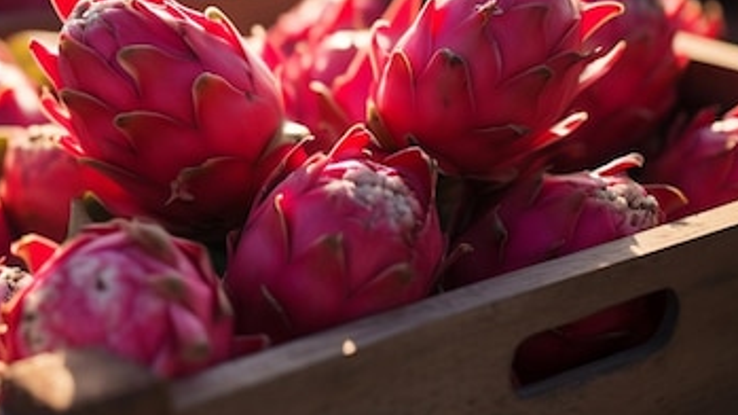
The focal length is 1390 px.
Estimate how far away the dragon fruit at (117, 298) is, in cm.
71.4
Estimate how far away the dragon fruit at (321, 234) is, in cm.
78.8
